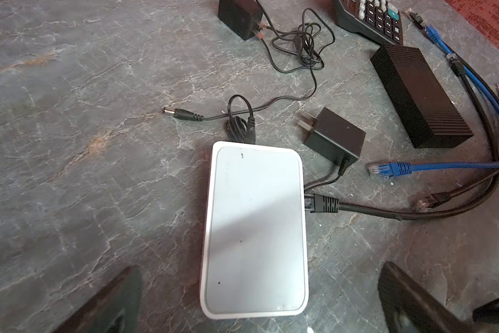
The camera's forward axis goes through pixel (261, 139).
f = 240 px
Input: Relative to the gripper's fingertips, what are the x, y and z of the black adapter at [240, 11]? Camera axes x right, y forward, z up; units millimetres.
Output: (-23, 188, 191)
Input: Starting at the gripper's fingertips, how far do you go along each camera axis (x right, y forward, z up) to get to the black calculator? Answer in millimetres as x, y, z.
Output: (166, 274, 225)
